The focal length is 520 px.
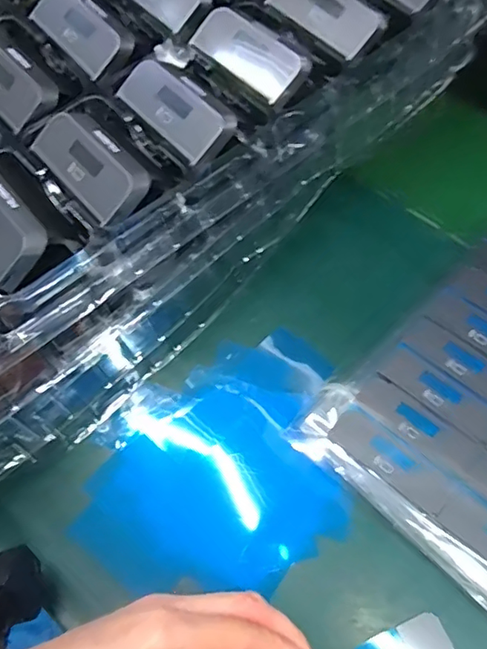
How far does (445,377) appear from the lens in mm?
315

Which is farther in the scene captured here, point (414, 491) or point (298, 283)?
point (298, 283)

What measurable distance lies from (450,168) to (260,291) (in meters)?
0.304

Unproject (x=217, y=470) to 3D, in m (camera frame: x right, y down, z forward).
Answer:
(-0.016, 0.088, 0.305)

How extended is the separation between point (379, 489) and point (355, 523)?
0.076 ft

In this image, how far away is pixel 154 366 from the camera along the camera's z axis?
342 mm

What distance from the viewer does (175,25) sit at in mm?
338

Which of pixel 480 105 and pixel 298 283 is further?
pixel 480 105

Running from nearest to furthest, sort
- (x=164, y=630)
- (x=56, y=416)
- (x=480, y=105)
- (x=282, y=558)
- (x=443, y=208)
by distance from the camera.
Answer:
1. (x=164, y=630)
2. (x=282, y=558)
3. (x=56, y=416)
4. (x=480, y=105)
5. (x=443, y=208)

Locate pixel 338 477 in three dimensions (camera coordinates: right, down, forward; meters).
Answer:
(0.055, 0.089, 0.292)

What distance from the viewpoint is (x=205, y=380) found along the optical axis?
33.8 centimetres

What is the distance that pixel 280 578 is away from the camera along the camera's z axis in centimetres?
27.6

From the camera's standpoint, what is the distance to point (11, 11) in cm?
35.2

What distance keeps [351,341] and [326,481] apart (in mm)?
98

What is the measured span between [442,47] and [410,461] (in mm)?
262

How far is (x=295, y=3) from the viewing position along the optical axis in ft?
1.111

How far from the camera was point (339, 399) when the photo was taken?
1.030 ft

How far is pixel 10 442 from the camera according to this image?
0.294 meters

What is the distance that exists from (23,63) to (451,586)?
0.379 m

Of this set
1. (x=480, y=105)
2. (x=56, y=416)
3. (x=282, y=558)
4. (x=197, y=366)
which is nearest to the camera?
(x=282, y=558)

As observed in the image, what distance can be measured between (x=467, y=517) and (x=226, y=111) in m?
0.259

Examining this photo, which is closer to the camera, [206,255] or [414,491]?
[414,491]

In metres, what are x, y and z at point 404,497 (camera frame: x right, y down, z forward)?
(0.091, 0.098, 0.284)
